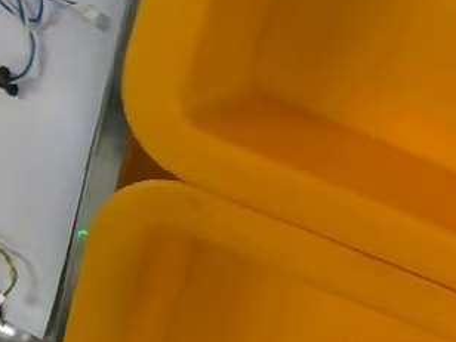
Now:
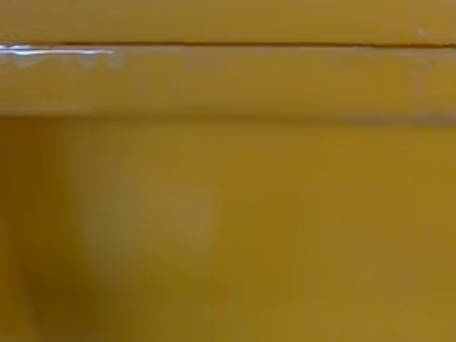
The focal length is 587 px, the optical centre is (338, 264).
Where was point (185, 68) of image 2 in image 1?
out of view
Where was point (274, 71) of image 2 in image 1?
out of view
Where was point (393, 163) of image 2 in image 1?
out of view
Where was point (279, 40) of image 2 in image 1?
out of view
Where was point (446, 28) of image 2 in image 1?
out of view
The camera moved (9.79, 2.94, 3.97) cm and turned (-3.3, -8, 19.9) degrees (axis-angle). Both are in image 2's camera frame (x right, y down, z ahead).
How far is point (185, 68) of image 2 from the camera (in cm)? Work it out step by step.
Same point in image 1: out of view, so can't triangulate
Depth by eye ≈ 12.5 cm
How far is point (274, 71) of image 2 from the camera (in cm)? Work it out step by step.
Same point in image 1: out of view, so can't triangulate
Depth by eye ≈ 12.4 cm
